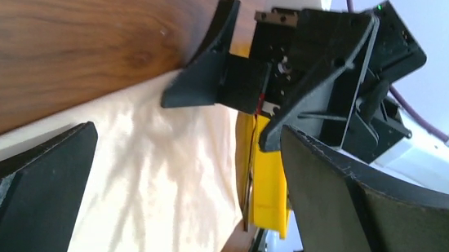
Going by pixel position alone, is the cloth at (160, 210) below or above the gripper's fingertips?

The cloth at (160, 210) appears below the gripper's fingertips in the frame.

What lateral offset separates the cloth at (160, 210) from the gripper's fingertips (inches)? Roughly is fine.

1in left, more or less.

